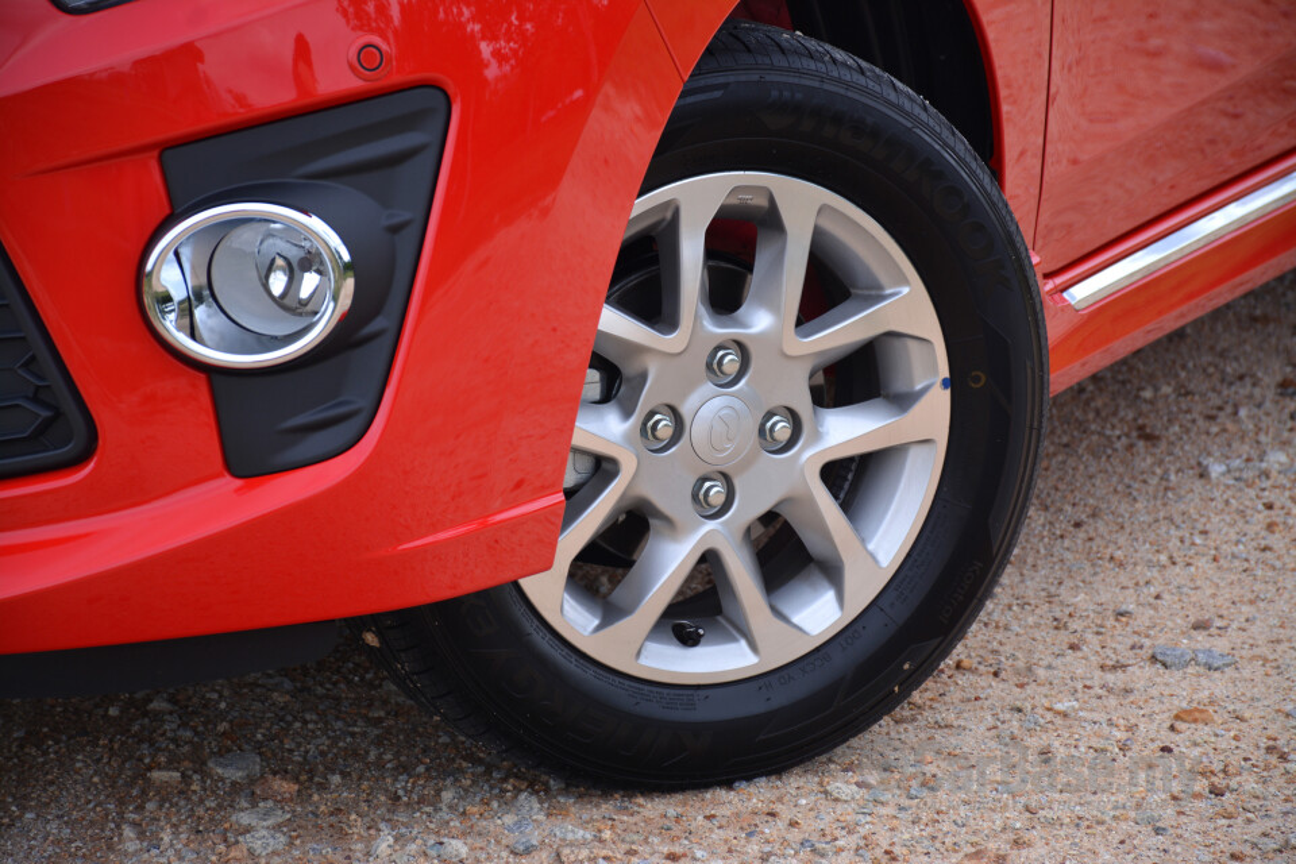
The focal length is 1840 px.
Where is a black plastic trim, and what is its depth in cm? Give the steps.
Pixel: (392, 212)
Edges: (289, 469), (351, 104)
Apparent size = √((351 − 289)² + (469 − 104)²) = 370 px
Actual size ≈ 23.3 cm
Depth = focal length × actual size ÷ apparent size = 1840 × 23.3 ÷ 370 = 115.9 cm
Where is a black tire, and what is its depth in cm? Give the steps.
Pixel: (956, 532)
Edges: (627, 780), (951, 127)
Apparent size = √((951 − 627)² + (780 − 127)²) = 729 px
Actual size ≈ 55.3 cm
Depth = focal length × actual size ÷ apparent size = 1840 × 55.3 ÷ 729 = 139.6 cm
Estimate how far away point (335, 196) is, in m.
1.151
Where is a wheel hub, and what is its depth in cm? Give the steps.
Pixel: (751, 436)
Edges: (670, 679), (828, 193)
Apparent size = √((828 − 670)² + (679 − 193)²) = 511 px
Actual size ≈ 39.0 cm
Depth = focal length × actual size ÷ apparent size = 1840 × 39.0 ÷ 511 = 140.4 cm
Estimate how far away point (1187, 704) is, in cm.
155.2
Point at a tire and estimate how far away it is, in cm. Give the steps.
Pixel: (799, 494)
Edges: (610, 775), (924, 105)
Apparent size = √((924 − 610)² + (775 − 105)²) = 740 px
Actual size ≈ 56.5 cm
Depth = focal length × actual size ÷ apparent size = 1840 × 56.5 ÷ 740 = 140.5 cm
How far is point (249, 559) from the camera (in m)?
1.178
